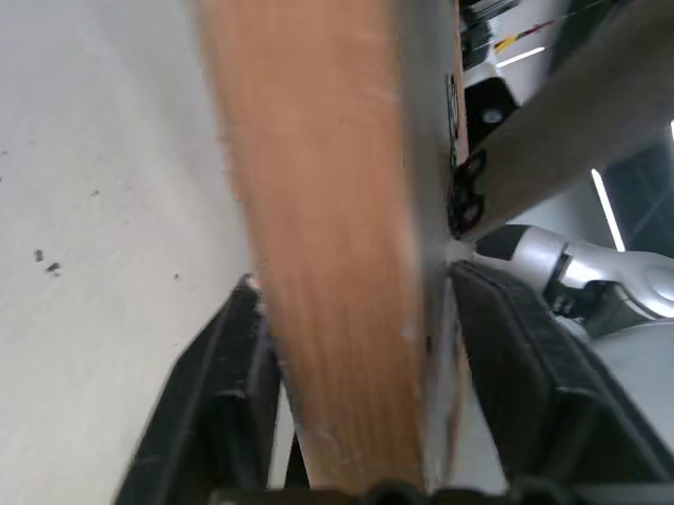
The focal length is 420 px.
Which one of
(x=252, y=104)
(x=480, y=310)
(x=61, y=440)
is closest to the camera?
(x=252, y=104)

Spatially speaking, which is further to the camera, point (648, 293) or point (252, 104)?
point (648, 293)

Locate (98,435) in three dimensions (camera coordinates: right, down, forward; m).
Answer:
(-0.093, 0.070, 0.159)

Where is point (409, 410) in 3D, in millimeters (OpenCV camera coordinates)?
(12, 27, 71)

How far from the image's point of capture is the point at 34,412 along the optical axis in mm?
140

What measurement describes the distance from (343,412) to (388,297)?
2.5 cm

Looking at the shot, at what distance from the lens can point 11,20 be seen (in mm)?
173

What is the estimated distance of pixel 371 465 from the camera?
0.077 meters

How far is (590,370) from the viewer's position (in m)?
0.063

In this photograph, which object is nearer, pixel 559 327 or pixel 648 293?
pixel 559 327

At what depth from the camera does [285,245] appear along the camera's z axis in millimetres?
63

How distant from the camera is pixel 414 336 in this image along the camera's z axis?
2.59 inches

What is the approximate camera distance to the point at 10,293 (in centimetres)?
14.5

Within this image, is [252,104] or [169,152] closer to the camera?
[252,104]

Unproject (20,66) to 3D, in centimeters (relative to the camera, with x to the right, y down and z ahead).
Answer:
(-13.3, -7.9, 17.2)

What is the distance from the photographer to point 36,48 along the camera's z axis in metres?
0.181

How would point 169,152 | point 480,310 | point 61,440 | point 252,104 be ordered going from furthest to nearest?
1. point 169,152
2. point 61,440
3. point 480,310
4. point 252,104

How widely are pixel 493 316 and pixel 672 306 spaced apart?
0.896 ft

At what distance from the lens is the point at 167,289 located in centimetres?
21.5

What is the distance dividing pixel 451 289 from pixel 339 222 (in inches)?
2.07

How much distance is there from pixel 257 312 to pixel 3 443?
117 mm

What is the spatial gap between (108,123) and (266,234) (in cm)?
18.8

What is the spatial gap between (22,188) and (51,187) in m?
0.012
